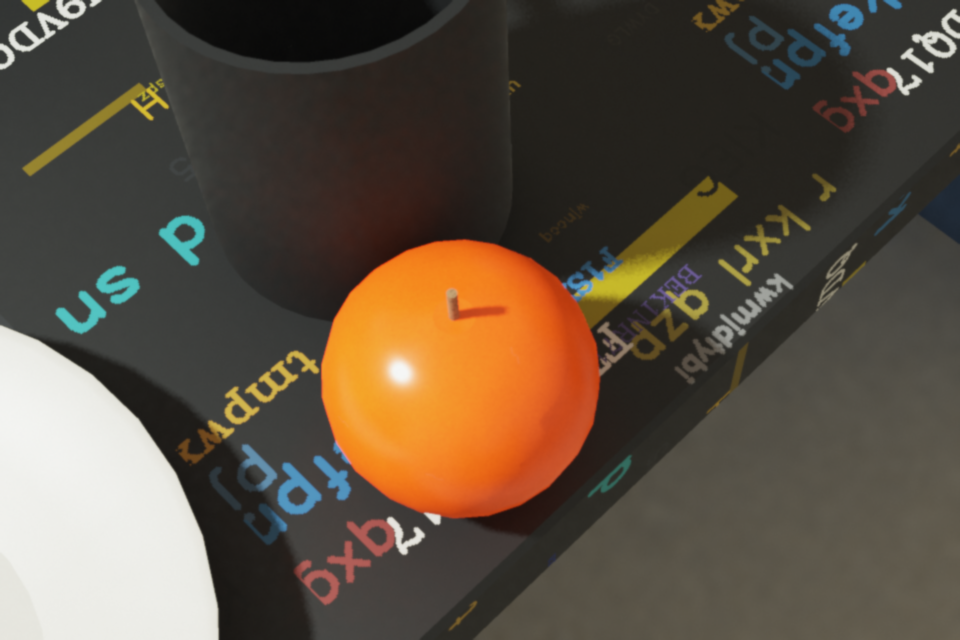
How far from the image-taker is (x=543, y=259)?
423 millimetres

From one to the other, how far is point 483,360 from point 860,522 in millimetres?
866

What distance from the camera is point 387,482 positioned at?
0.35 meters

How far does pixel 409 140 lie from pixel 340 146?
0.02 m

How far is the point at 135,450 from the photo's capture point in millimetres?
375

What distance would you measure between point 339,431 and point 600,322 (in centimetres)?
8.8

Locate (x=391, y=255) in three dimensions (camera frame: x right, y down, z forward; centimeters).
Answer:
(-2.2, -1.6, 38.9)

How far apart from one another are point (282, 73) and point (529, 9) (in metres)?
0.16

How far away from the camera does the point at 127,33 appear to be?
0.47 meters

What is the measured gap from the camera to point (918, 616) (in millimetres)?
1112

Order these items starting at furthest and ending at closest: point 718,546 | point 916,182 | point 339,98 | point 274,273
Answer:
point 718,546
point 916,182
point 274,273
point 339,98

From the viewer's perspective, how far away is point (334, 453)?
39.7cm

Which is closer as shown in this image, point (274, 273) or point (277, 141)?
point (277, 141)

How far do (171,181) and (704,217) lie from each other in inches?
5.92

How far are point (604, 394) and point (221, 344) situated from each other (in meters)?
0.10

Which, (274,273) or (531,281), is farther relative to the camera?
(274,273)

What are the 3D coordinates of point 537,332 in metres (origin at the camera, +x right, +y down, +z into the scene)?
(0.013, 0.003, 0.348)

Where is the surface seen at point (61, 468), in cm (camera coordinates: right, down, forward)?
(-10.3, 3.7, 38.2)

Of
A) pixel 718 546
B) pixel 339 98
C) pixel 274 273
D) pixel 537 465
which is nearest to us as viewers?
pixel 339 98

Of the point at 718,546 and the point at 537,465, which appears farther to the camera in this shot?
the point at 718,546

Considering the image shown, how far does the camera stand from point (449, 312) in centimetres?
34.2

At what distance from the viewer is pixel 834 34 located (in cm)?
45.7

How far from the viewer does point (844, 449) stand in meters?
1.18
